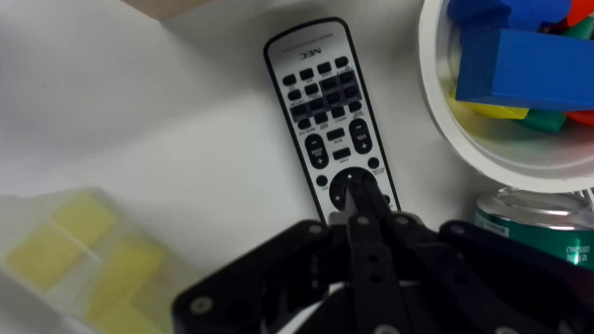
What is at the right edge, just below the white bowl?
It is a green can with a silver top.
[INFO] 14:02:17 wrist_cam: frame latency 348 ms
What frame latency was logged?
The logged frame latency was 348 ms.
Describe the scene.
A silver and black remote control lies on a white surface, with a black gripper reaching in from the bottom. To the right are a white bowl of colorful blocks and a green can. A blurry translucent item with yellow patches sits at the lower left.
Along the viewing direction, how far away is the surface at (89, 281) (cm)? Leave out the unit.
14.9
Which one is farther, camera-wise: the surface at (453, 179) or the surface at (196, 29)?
surface at (453, 179)
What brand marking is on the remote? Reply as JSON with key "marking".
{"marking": "NEC"}
